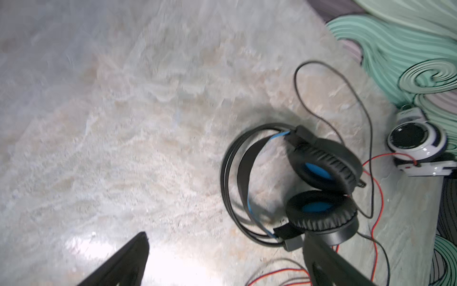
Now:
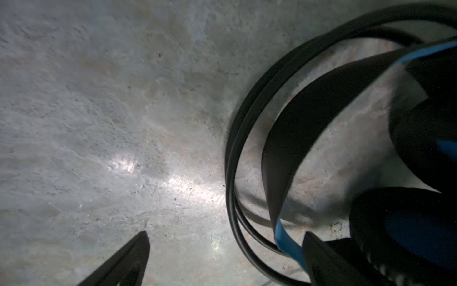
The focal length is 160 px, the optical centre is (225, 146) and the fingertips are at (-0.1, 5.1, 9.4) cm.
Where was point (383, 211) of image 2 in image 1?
[298, 203]
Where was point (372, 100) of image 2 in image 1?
[278, 151]
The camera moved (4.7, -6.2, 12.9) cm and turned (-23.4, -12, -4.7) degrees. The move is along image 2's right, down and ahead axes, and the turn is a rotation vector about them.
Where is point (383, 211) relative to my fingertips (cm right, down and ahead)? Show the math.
Same point in image 1: (298, 203)
Lens distortion: small
Corrected for the turn = (298, 203) rotated by (23.4, 12, 4.7) degrees = (334, 145)
Parallax in y = 145 - 211 = -66 px
Pixels from centre = 145 - 146 = -1 px
Depth = (focal length * move down - pixels from centre * move ahead) / parallax = (160 * (-6.2) - (-1) * 12.9) / (-66) = (-992 - (-12.9)) / (-66) = -979.1 / (-66) = 14.8 cm
Right of the camera: about 14.7 cm
Down from the camera: about 5.6 cm
Offset = (right, down, depth) - fingertips = (14.7, 5.6, 14.8) - (-0.1, 5.1, 9.4) = (14.8, 0.5, 5.4) cm
If I closed now, would that point be between the fingertips? no
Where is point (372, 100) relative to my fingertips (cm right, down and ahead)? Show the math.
Same point in image 1: (278, 151)
Lens distortion: small
Corrected for the turn = (278, 151) rotated by (23.4, 12, 4.7) degrees = (327, 86)
Parallax in x = 327 - 372 = -45 px
Pixels from centre = 327 - 225 = 102 px
Depth = (focal length * move right - pixels from centre * move ahead) / parallax = (160 * 4.7 - 102 * 12.9) / (-45) = (752 - 1315.8) / (-45) = -563.8 / (-45) = 12.5 cm
Right of the camera: about 11.5 cm
Down from the camera: about -3.4 cm
Offset = (right, down, depth) - fingertips = (11.5, -3.4, 12.5) - (-0.1, 5.1, 9.4) = (11.6, -8.5, 3.1) cm
If I closed now, would that point be between the fingertips? no
